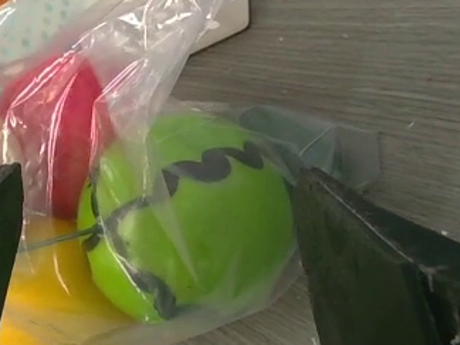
<question>Which way along the image's horizontal axis does the green fruit at (189, 226) need to go to meet the red fruit at (53, 108)? Reply with left or right.</question>
<answer>left</answer>
<question>Can you tell me whether moving the gripper 90 mm forward would bring its fingertips beyond the red fruit at (53, 108)? Yes or no?</question>
<answer>Yes</answer>
<question>From the green fruit at (189, 226), is the red fruit at (53, 108) down or up in the frame?</question>
<answer>up</answer>
